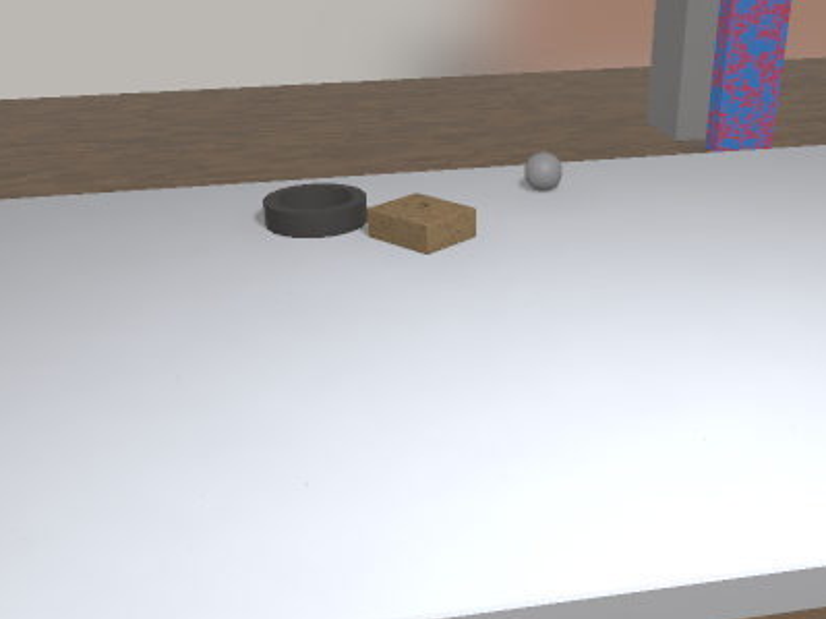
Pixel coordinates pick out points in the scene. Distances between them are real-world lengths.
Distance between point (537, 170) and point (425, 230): 20.6 centimeters
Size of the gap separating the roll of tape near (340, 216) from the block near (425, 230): 2.3 centimeters
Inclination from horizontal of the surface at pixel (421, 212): 4°
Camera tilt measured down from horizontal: 23°
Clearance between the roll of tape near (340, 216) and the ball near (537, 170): 17.6 centimeters
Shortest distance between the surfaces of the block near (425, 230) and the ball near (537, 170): 13.6 centimeters
